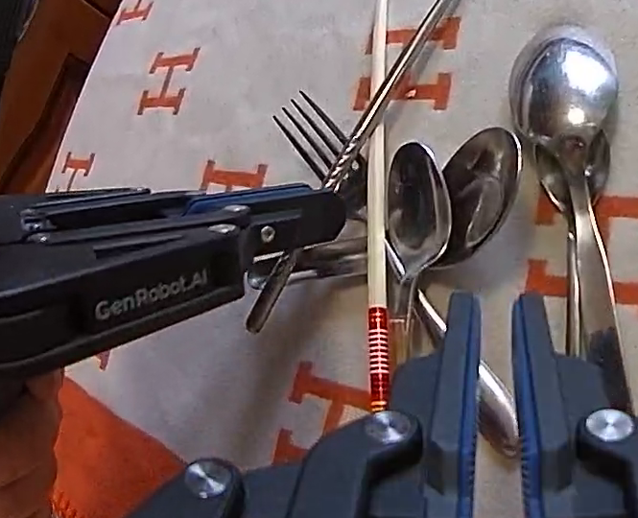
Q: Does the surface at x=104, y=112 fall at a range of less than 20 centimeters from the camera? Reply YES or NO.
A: NO
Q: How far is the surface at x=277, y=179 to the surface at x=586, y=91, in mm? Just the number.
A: 141
